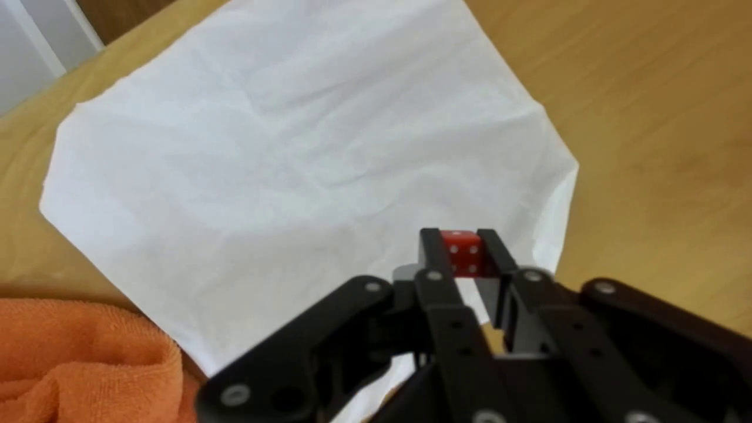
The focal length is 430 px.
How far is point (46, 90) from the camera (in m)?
0.200
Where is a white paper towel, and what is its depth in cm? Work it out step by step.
Position in the image: (282, 153)
Opposite edges: (64, 235), (530, 95)
Span in the image = sqrt((530 - 64)**2 + (235 - 95)**2) = 487 px
Physical span ~ 22.3 cm
Distance = focal length * physical span / span in the image = 430 * 22.3 / 487 = 19.7 cm
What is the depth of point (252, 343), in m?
0.217
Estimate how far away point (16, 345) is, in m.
0.208
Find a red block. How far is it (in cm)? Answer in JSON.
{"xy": [466, 253], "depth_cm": 15.6}
